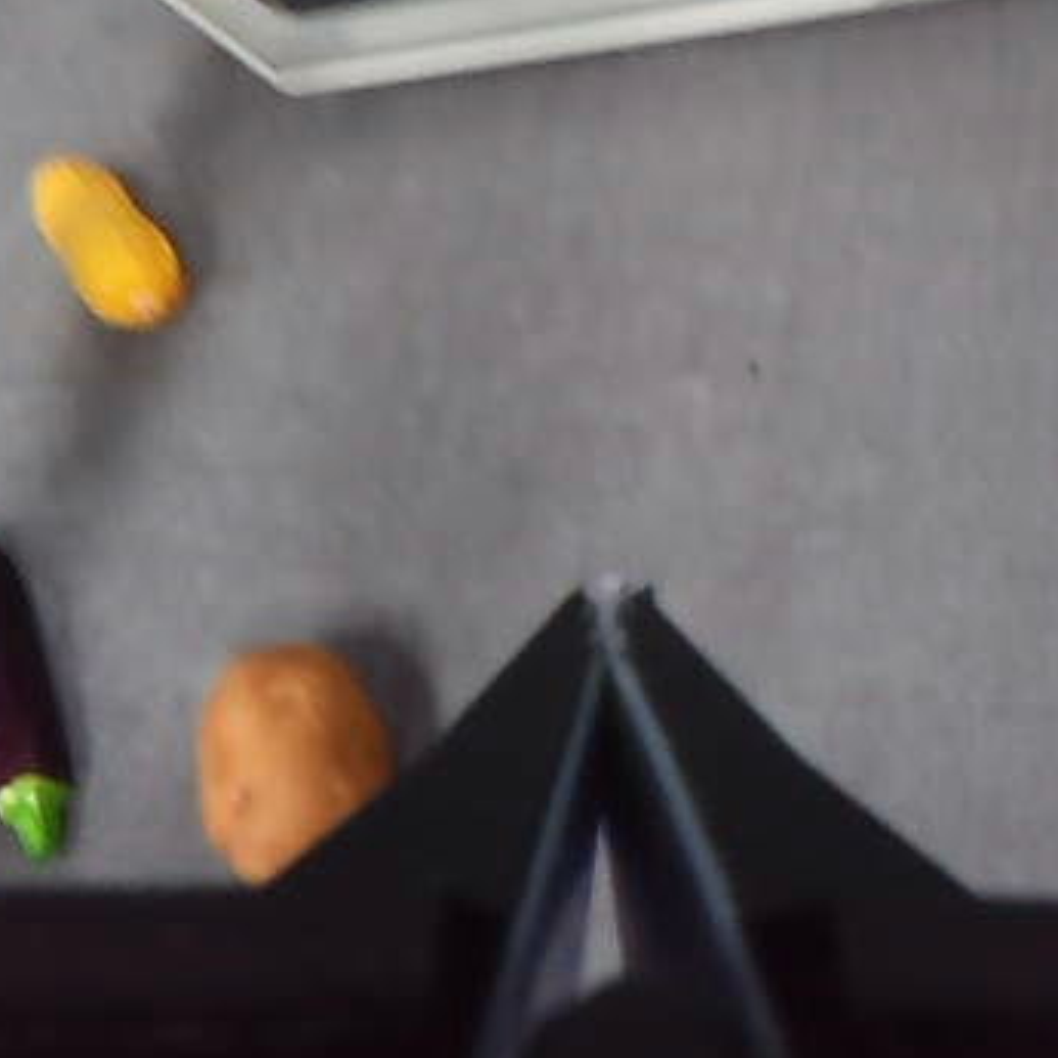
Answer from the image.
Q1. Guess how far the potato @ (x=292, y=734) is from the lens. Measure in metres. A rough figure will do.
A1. That's 0.47 m.

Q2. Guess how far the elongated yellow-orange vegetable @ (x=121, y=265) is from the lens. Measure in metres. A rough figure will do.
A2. That's 0.65 m.

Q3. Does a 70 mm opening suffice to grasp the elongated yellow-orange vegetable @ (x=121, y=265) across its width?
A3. Yep.

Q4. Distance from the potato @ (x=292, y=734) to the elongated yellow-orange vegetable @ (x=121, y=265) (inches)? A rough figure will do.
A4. Close to 11 in.

